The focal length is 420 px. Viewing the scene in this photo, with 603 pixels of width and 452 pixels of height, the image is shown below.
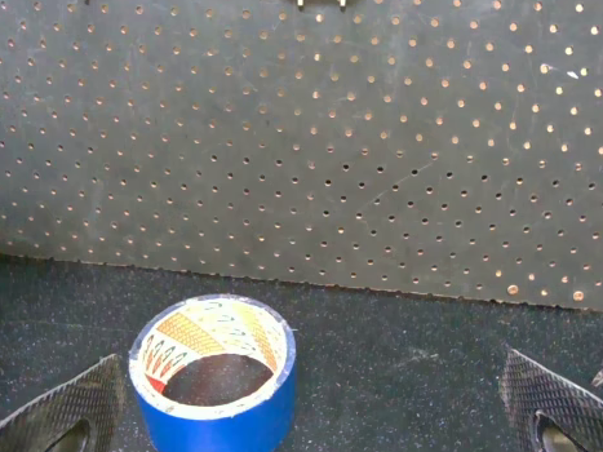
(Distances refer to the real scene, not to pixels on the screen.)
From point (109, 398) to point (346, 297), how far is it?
0.268 meters

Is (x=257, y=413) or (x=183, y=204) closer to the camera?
(x=257, y=413)

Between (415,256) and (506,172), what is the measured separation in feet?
0.301

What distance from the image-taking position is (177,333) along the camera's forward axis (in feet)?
0.880

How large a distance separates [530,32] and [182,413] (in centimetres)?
30.1

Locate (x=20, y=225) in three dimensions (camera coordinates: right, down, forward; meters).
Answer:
(-0.251, 0.000, 0.382)

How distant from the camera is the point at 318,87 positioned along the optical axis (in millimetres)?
299

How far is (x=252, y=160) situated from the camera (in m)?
0.327

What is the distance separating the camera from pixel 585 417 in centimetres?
6.9

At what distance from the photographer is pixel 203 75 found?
309 millimetres

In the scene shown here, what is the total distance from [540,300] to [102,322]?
342mm

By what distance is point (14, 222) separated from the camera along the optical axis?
382 mm

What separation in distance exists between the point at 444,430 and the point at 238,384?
0.425 feet

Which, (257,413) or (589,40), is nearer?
(257,413)

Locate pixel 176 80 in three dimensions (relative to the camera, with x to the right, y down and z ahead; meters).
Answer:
(-0.092, -0.107, 0.314)

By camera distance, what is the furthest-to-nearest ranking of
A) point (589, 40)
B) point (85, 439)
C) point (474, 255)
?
1. point (474, 255)
2. point (589, 40)
3. point (85, 439)

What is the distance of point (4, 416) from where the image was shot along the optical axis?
68 mm

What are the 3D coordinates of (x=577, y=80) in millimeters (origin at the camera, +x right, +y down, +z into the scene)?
(181, -95, 271)

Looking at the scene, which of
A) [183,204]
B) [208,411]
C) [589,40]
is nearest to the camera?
[208,411]

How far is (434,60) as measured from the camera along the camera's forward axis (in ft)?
0.921

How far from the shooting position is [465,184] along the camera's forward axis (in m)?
0.307

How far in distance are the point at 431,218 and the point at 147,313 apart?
231mm

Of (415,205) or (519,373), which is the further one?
(415,205)
